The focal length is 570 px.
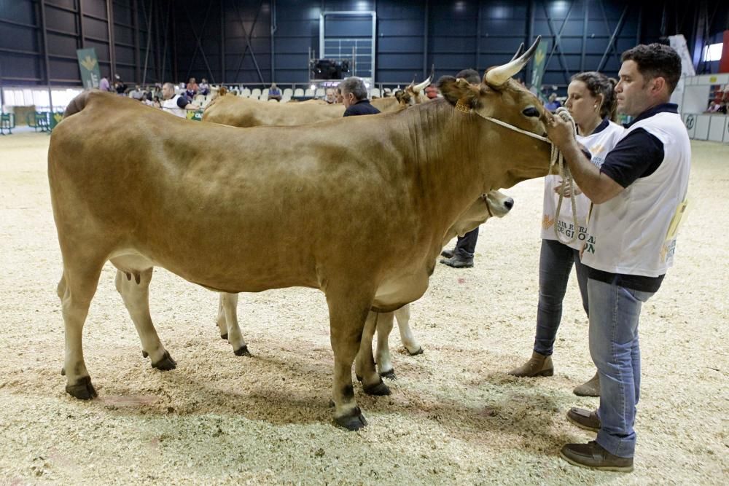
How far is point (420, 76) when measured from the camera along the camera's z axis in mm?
33625

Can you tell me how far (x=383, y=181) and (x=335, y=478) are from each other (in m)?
1.58

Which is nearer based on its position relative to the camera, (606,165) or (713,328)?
(606,165)

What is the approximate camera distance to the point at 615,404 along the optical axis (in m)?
2.93

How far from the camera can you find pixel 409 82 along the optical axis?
33.1 meters

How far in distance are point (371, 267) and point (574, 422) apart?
1580 mm

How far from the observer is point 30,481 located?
111 inches

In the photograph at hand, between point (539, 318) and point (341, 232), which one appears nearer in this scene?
point (341, 232)

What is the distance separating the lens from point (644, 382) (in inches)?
157

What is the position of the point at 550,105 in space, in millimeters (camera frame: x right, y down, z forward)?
(5972, -4418, 18297)

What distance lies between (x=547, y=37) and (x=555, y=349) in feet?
106

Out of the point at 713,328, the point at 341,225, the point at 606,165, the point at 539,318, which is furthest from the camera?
the point at 713,328

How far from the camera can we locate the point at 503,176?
3219mm

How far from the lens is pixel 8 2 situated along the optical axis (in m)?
24.1

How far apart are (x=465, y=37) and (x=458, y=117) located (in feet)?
107

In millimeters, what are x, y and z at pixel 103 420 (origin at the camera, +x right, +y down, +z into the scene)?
(-1543, 1050, 3369)

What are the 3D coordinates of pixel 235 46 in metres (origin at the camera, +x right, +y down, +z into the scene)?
(-7.90, -12.04, 35.03)

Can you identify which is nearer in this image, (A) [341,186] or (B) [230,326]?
(A) [341,186]

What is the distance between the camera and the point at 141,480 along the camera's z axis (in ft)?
9.37

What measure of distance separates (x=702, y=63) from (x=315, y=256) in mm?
33533

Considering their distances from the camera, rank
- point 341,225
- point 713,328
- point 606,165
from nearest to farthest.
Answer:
point 606,165 < point 341,225 < point 713,328

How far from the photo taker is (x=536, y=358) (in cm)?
407

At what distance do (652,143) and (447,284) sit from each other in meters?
3.88
